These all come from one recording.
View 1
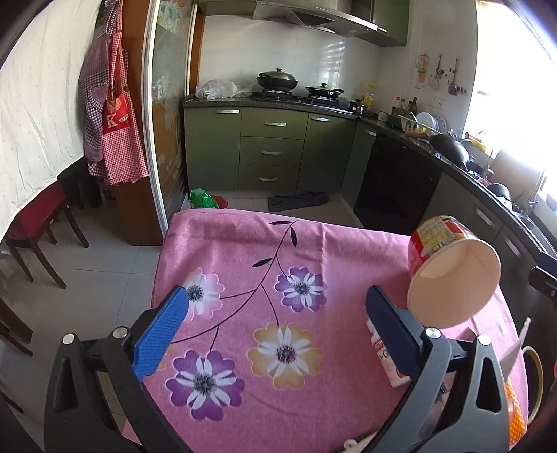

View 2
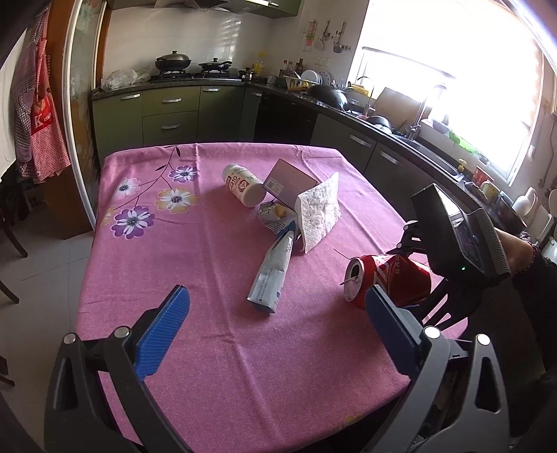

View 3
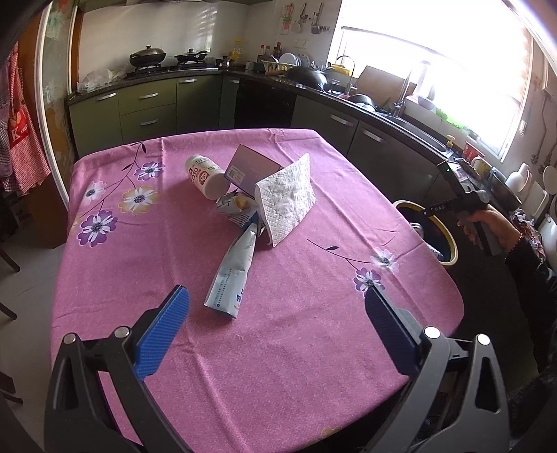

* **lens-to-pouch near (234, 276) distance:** 20.7 centimetres
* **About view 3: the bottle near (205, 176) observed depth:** 28.4 centimetres
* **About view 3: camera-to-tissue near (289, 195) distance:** 27.0 centimetres
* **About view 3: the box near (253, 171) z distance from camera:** 26.7 centimetres
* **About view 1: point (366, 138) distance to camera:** 132.3 centimetres
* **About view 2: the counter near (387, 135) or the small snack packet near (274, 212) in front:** The small snack packet
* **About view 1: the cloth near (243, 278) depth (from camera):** 25.2 centimetres
